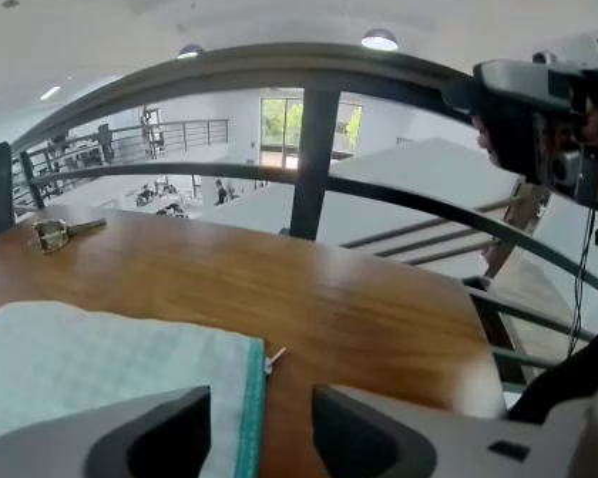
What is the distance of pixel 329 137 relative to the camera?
375 mm

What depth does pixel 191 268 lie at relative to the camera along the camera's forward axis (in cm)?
22.0

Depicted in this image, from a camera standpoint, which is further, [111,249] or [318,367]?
[111,249]

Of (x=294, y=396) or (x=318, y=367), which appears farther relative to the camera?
(x=318, y=367)

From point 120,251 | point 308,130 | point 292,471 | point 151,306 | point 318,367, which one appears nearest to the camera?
point 292,471

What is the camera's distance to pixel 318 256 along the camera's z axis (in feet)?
0.901

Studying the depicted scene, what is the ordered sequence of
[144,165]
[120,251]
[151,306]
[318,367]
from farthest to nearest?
1. [144,165]
2. [120,251]
3. [151,306]
4. [318,367]

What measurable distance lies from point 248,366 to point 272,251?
168mm

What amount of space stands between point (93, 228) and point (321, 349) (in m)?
0.423

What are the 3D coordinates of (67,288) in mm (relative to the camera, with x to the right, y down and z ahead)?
(-267, 44, 157)

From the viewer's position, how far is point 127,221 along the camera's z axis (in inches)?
12.35

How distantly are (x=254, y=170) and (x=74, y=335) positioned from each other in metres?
0.406

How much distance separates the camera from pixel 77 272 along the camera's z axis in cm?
18.2

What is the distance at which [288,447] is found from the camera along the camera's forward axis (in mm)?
89

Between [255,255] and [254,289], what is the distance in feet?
0.206

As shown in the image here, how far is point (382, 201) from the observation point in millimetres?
417

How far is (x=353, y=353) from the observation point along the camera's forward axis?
0.156 meters

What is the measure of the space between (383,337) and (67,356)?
26.9 centimetres

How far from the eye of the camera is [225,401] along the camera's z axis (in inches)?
3.81

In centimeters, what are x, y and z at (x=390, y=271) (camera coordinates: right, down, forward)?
(11.8, 3.8, 27.0)

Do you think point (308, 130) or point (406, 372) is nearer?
point (406, 372)

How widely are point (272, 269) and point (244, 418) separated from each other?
161 mm

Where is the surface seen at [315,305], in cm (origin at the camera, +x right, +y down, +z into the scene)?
(1.7, 6.2, 19.8)
